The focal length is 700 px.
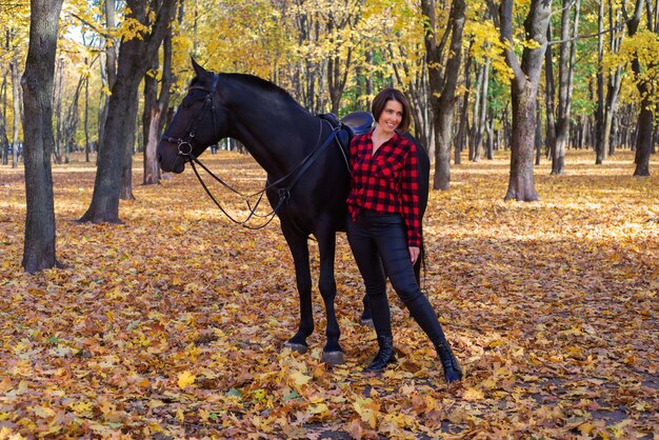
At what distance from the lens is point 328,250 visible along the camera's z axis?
18.7ft

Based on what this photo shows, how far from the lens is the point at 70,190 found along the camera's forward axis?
24297 millimetres

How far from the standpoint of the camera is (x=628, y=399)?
4836 mm

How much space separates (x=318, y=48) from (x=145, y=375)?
27011 mm

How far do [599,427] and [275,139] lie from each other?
3.23m

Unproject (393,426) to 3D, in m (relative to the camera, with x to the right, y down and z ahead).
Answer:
(0.40, 1.29, 4.35)

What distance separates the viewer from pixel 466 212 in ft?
54.2

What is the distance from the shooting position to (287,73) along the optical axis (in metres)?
48.2

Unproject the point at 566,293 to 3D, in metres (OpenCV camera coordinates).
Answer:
(2.84, 0.88, 8.38)

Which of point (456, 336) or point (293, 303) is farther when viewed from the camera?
point (293, 303)

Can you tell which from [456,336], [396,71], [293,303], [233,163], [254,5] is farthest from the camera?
[233,163]

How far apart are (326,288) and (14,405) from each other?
2.50 meters

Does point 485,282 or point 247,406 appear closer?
point 247,406

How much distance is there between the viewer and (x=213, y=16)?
30.5 meters

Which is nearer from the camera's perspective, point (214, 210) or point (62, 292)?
point (62, 292)

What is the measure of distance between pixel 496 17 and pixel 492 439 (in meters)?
19.3

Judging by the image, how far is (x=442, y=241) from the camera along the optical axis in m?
12.5

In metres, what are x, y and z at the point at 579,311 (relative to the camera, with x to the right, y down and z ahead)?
(2.70, 0.98, 7.55)

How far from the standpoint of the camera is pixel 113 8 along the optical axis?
19.6 m

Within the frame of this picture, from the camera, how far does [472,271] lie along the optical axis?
32.3 ft

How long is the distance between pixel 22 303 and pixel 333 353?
395cm

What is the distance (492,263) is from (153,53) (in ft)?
26.6

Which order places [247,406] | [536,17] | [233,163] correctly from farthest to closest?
1. [233,163]
2. [536,17]
3. [247,406]
